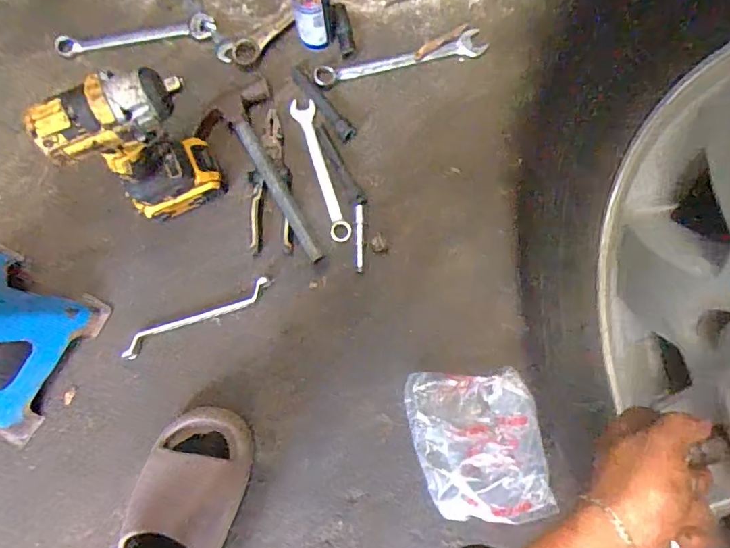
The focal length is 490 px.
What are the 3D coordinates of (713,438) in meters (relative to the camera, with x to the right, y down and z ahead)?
(0.236, 0.112, 0.338)

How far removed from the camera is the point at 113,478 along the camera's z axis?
2.216ft

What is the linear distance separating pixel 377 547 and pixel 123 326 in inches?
17.08

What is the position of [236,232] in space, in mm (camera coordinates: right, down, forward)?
(-197, -64, 749)

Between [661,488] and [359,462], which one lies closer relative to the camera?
[661,488]

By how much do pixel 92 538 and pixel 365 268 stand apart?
0.479 metres

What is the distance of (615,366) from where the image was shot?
0.489m

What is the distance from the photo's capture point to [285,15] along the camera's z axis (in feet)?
2.398

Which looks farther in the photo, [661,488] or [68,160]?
[68,160]

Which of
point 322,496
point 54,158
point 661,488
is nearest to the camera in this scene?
point 661,488

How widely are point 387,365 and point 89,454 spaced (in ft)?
1.382

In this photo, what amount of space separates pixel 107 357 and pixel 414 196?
463mm

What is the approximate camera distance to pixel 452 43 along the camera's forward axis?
72.3 centimetres

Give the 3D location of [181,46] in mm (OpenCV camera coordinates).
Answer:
(-272, -336, 724)

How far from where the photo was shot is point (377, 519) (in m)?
0.603

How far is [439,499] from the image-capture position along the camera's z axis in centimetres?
59.1

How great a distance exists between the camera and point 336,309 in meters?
0.663

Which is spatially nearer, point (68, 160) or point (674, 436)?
point (674, 436)

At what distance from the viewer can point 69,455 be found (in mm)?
652

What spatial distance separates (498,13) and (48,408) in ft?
2.701

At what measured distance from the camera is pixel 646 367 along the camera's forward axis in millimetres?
470

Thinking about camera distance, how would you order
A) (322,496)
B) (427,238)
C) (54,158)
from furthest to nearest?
(427,238) > (322,496) > (54,158)

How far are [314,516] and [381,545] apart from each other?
0.088m
